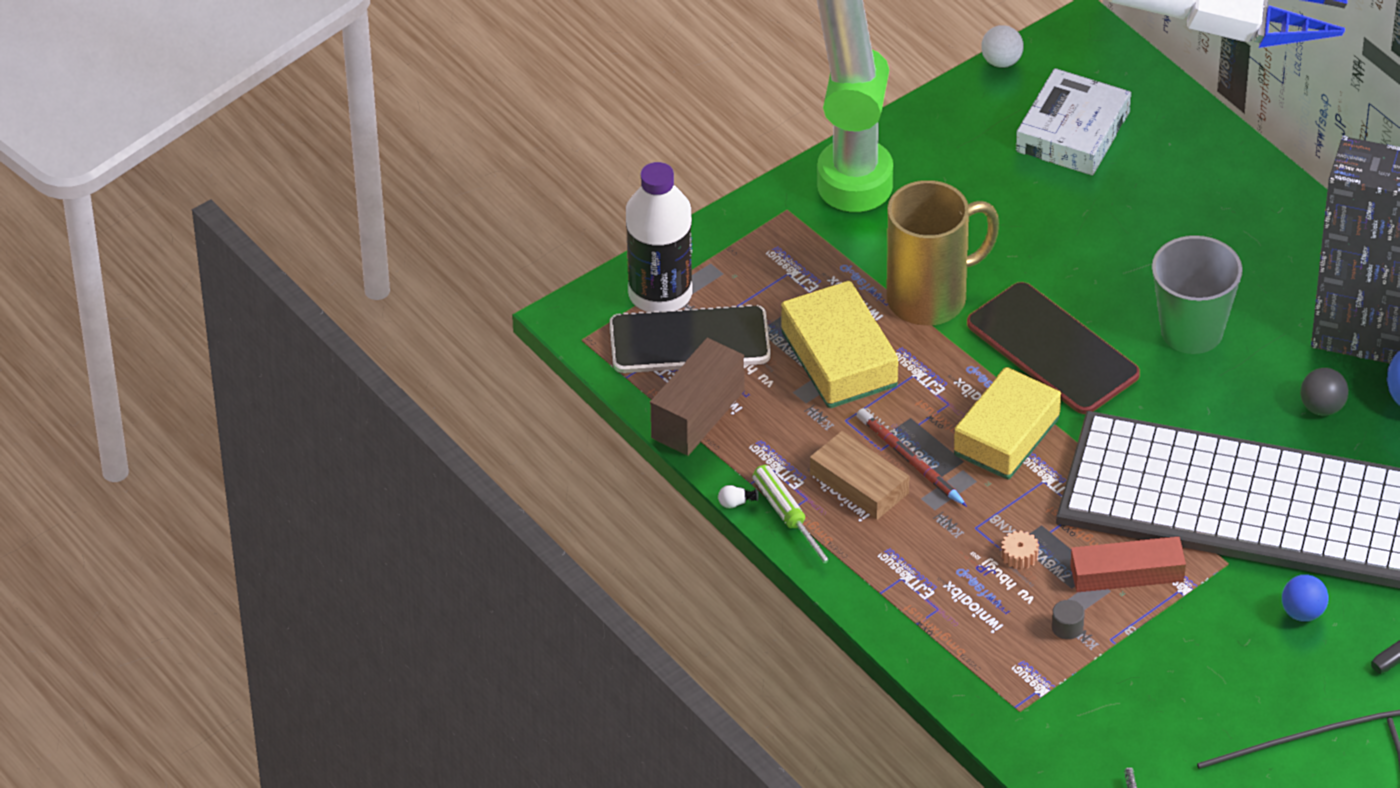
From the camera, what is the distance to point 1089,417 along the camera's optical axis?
4.726 m

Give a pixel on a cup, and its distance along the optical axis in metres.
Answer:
(1195, 291), 4.819 metres

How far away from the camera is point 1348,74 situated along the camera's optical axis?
4874 mm

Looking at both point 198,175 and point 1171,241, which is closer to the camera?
point 1171,241

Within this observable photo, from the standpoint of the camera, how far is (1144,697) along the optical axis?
14.852 feet

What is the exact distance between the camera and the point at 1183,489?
4.667m

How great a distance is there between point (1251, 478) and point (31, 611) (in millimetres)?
1481

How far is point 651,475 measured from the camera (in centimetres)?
565.8

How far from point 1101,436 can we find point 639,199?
46.8cm

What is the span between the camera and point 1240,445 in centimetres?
470.1

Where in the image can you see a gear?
(1019, 550)

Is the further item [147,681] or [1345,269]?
[147,681]

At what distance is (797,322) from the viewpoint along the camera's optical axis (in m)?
4.775

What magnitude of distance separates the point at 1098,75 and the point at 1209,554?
0.611 metres

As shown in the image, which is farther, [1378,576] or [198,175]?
[198,175]

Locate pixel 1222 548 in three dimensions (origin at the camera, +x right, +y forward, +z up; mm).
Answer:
(459, 4624, -136)

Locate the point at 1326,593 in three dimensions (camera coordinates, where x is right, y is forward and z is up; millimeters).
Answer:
(543, 4567, -173)

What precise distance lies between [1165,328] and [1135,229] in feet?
0.493

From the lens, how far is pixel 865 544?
4646 millimetres
